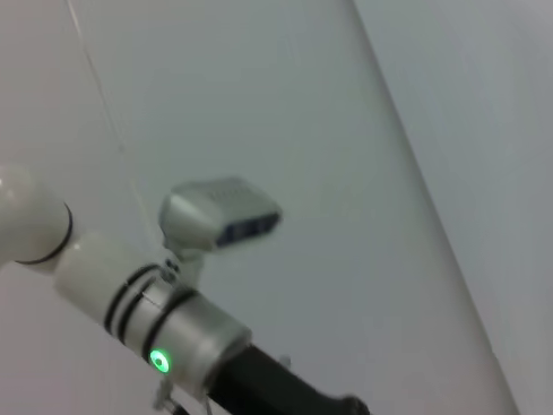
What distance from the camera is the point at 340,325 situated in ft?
3.024

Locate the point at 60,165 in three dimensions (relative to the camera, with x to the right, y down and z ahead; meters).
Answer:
(-0.267, -0.052, 0.856)

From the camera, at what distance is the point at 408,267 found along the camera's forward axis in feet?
3.089

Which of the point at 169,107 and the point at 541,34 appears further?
the point at 169,107

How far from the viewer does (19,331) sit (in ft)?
2.688

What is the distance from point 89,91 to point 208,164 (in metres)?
0.174

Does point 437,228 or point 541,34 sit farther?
point 437,228

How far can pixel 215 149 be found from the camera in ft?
2.967

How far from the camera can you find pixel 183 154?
894 mm

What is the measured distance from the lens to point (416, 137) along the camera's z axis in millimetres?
927

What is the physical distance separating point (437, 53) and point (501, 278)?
0.943ft

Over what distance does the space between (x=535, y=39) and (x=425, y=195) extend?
322 millimetres

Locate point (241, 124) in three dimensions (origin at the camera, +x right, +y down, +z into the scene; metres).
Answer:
(-0.047, -0.111, 0.914)

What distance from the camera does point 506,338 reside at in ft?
2.876

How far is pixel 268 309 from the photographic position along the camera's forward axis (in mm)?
908

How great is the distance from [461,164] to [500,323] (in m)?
0.211

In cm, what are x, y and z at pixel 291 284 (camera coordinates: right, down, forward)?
(2.0, 10.3, 91.8)

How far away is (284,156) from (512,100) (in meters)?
0.314

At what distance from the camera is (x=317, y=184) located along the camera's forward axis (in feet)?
3.058

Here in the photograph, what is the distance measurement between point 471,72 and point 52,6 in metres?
0.517

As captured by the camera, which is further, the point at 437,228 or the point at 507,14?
the point at 437,228
